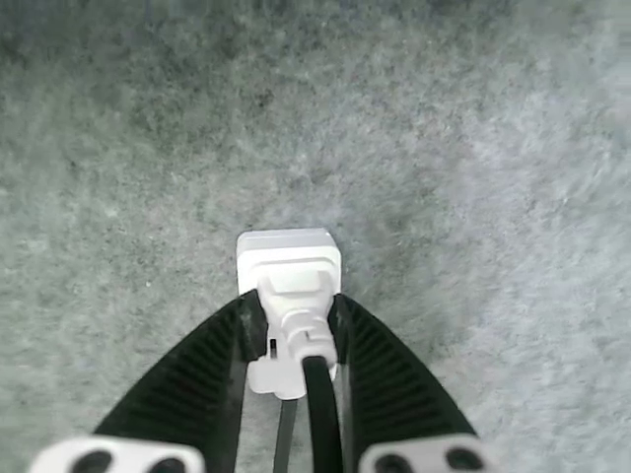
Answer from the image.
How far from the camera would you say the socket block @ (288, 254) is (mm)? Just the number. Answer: 122
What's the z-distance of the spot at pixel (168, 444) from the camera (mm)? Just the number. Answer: 75
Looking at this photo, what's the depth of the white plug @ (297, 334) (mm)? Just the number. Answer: 111
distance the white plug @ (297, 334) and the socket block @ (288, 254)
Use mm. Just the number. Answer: 23
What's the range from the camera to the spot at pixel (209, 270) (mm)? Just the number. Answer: 136
